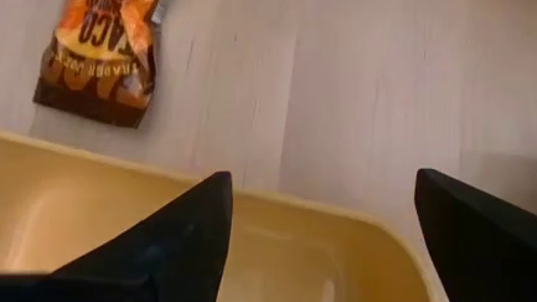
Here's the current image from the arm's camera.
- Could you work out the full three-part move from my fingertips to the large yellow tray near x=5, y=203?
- left 148 mm, down 50 mm and forward 75 mm
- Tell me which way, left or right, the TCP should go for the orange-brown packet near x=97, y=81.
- left
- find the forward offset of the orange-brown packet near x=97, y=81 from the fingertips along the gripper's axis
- approximately 108 mm
